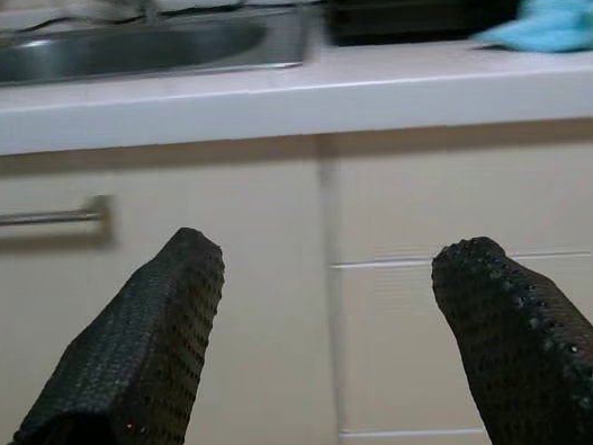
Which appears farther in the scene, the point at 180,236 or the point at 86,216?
the point at 86,216

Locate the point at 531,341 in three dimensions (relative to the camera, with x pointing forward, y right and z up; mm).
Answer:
(66, 35, -18)

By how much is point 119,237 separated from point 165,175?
82 mm

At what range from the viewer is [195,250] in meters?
0.090

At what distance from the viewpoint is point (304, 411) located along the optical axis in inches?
22.07

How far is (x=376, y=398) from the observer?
54.4 centimetres

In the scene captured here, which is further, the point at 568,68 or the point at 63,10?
the point at 63,10

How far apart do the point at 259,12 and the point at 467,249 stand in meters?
0.731

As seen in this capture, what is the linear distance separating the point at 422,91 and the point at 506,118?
73 mm

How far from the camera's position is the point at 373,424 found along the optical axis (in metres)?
0.573

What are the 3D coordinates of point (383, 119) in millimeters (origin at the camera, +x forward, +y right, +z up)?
(353, 68, 80)

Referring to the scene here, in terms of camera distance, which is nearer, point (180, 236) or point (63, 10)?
point (180, 236)

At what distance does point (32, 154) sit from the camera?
1.233ft

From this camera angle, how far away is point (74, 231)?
41.7 cm

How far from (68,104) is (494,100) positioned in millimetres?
323

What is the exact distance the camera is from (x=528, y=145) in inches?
14.27

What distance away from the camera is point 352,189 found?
0.394 meters

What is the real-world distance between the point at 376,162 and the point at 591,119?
0.169 meters

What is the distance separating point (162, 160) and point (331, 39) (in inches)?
9.08

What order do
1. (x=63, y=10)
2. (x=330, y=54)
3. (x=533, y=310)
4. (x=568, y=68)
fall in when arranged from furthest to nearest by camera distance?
(x=63, y=10), (x=330, y=54), (x=568, y=68), (x=533, y=310)

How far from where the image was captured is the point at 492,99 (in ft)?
1.111

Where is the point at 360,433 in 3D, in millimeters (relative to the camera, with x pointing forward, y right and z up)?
(584, 83, -272)

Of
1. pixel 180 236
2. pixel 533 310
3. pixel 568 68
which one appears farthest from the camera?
pixel 568 68
